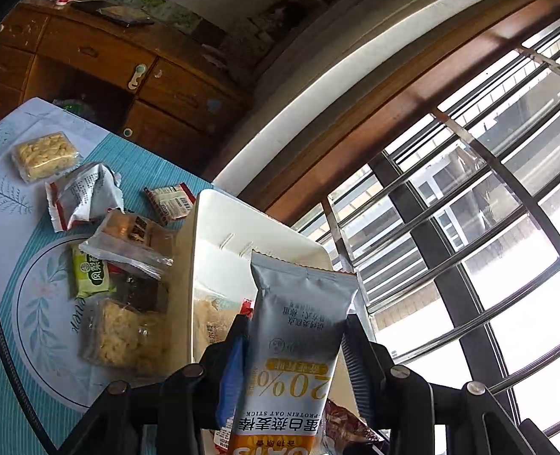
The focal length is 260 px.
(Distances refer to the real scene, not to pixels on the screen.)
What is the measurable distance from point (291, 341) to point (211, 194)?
0.267 metres

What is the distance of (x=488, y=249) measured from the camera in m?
0.349

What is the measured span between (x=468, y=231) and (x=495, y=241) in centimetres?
6.1

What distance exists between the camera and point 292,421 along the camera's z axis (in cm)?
8.4

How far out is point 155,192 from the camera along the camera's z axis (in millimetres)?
362

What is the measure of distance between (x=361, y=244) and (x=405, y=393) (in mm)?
558

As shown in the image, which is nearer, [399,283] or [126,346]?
[126,346]

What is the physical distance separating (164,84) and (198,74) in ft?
0.372

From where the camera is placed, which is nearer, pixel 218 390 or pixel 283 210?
pixel 218 390

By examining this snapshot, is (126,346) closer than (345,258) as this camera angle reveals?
Yes

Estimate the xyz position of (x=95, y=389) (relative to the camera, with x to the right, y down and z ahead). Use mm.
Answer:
(-179, 145, 167)

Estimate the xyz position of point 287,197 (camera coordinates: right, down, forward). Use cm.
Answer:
(2.0, -8.5, 73.4)

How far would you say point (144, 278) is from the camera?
25.2cm

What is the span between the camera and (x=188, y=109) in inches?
30.10

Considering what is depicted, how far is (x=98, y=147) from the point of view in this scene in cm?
34.2

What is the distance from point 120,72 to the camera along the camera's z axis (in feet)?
2.004

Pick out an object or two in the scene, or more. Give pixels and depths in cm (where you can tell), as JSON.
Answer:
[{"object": "desk", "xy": [94, 64]}, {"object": "oat bar packet", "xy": [295, 363], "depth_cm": 9.3}]

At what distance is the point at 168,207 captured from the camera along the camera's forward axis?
0.366 meters
